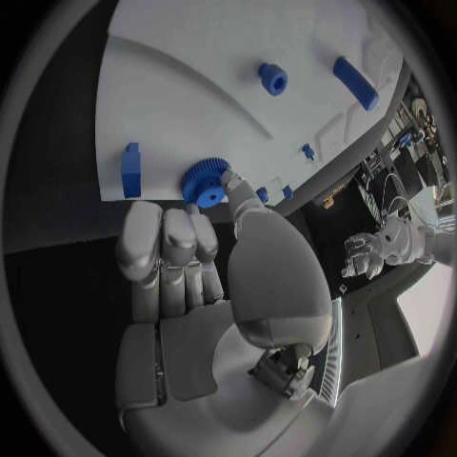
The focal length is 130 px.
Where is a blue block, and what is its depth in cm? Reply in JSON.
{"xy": [132, 170], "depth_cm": 6.3}
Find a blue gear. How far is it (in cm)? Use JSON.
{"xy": [204, 182], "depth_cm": 12.0}
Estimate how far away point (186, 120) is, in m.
0.08
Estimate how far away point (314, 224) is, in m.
2.47
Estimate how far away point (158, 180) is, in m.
0.11
